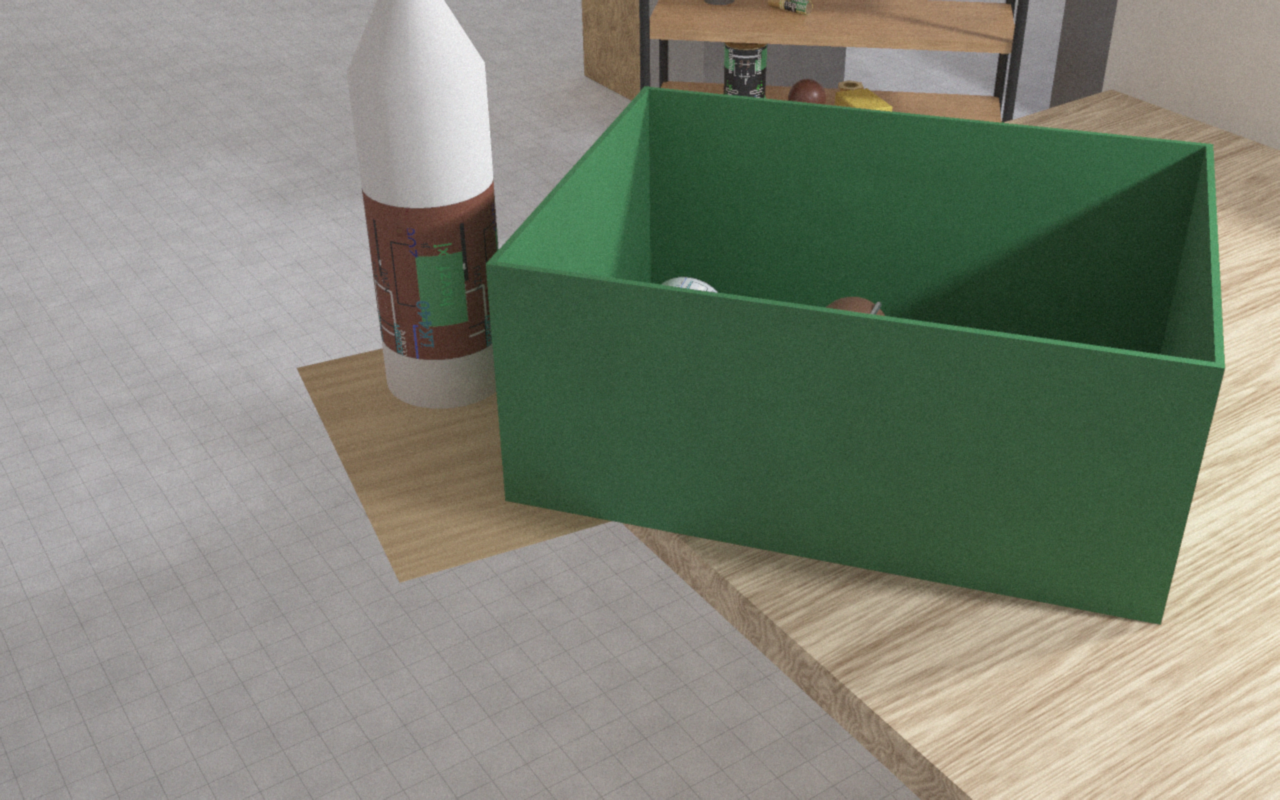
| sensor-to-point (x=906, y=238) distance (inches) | 40.8 |
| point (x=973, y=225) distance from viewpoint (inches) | 40.0 |
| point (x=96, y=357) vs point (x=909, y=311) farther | point (x=96, y=357) |
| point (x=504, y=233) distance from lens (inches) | 102.8 |
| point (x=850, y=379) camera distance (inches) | 30.3 |
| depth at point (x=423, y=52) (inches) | 33.9 |
